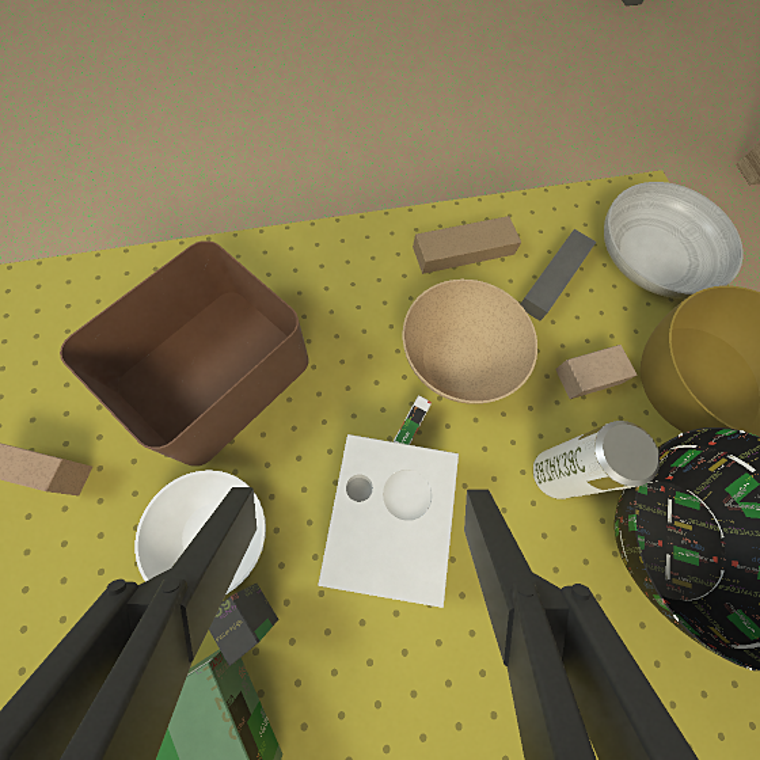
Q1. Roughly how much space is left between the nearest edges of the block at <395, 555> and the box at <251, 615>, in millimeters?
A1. about 53 millimetres

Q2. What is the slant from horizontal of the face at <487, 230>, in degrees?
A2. about 0°

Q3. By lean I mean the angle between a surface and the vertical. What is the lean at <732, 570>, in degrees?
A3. about 31°

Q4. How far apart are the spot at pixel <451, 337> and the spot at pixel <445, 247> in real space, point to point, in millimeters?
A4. about 114 millimetres

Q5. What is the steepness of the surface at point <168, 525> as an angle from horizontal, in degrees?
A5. about 40°

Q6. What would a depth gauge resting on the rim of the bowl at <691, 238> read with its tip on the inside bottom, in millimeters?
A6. about 40 millimetres

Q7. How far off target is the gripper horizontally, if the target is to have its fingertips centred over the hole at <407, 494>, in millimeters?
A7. about 52 millimetres

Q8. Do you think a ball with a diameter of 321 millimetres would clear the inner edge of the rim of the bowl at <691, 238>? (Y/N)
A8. N

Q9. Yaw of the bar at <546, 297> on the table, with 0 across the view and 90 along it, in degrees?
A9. about 53°

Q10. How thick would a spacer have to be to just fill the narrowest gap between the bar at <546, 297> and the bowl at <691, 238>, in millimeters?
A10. about 10 millimetres

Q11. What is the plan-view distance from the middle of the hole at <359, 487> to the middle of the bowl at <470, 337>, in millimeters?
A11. about 193 millimetres

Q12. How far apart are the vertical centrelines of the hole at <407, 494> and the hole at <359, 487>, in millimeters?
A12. about 44 millimetres

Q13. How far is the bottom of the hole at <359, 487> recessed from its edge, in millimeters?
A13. about 24 millimetres

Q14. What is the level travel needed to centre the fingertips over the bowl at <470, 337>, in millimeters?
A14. about 219 millimetres

